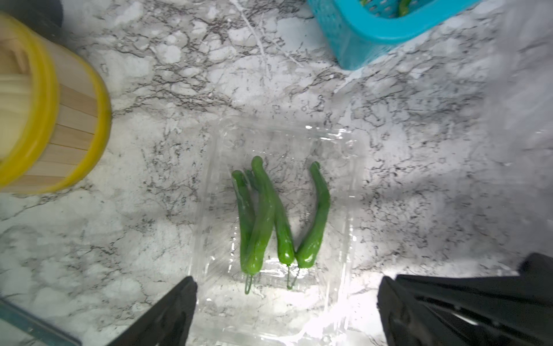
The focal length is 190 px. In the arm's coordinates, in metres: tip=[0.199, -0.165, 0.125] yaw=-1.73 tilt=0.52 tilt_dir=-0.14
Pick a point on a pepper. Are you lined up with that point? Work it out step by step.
Pepper: pixel (263, 224)
Spot straight below the gripper: (282, 235)
Error right in the image ~ -0.017 m
Error up in the image ~ 0.012 m
Image right, in the arm's axes = (cos(yaw), sin(yaw)) = (cos(-1.73), sin(-1.73)) = (-0.159, -0.987)
Image up, in the arm's axes = (-sin(yaw), cos(yaw)) = (0.987, -0.159)
Move = error right * image right + error up * image up = -0.017 * (-0.159, -0.987) + 0.012 * (0.987, -0.159) = (0.015, 0.015) m
New position = tip + move = (0.199, -0.165) + (0.015, 0.015) = (0.214, -0.150) m
Length of the move = sqrt(0.015**2 + 0.015**2) = 0.021 m
Lined up (within 0.02 m)? 0.021 >= 0.02, so no
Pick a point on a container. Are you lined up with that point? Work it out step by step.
Container: pixel (273, 316)
Spot straight below the gripper: (282, 235)
Error right in the image ~ -0.010 m
Error up in the image ~ -0.086 m
Image right, in the arm's axes = (cos(yaw), sin(yaw)) = (cos(-1.73), sin(-1.73)) = (-0.159, -0.987)
Image up, in the arm's axes = (-sin(yaw), cos(yaw)) = (0.987, -0.159)
Move = error right * image right + error up * image up = -0.010 * (-0.159, -0.987) + (-0.086) * (0.987, -0.159) = (-0.083, 0.024) m
New position = tip + move = (0.199, -0.165) + (-0.083, 0.024) = (0.116, -0.141) m
Length of the move = sqrt((-0.083)**2 + 0.024**2) = 0.086 m
Lined up (within 0.02 m)? 0.086 >= 0.02, so no
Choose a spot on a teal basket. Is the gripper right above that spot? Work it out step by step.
Teal basket: pixel (365, 30)
Spot straight below the gripper: (282, 235)
Error right in the image ~ 0.051 m
Error up in the image ~ 0.134 m
Image right, in the arm's axes = (cos(yaw), sin(yaw)) = (cos(-1.73), sin(-1.73)) = (-0.159, -0.987)
Image up, in the arm's axes = (-sin(yaw), cos(yaw)) = (0.987, -0.159)
Move = error right * image right + error up * image up = 0.051 * (-0.159, -0.987) + 0.134 * (0.987, -0.159) = (0.124, -0.072) m
New position = tip + move = (0.199, -0.165) + (0.124, -0.072) = (0.323, -0.237) m
Length of the move = sqrt(0.124**2 + (-0.072)**2) = 0.143 m
Lined up (within 0.02 m)? 0.143 >= 0.02, so no
